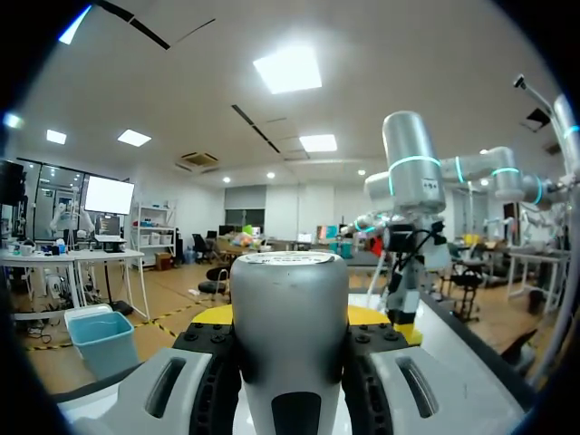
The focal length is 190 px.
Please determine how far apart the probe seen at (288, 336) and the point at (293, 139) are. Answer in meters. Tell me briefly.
About 3.46 metres, straight-line.
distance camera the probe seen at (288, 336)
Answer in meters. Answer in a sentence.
It's roughly 0.06 metres from the lens.
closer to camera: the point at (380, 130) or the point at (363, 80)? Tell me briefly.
The point at (363, 80), by the look of it.
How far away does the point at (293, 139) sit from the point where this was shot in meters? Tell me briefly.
3.16 metres, roughly.
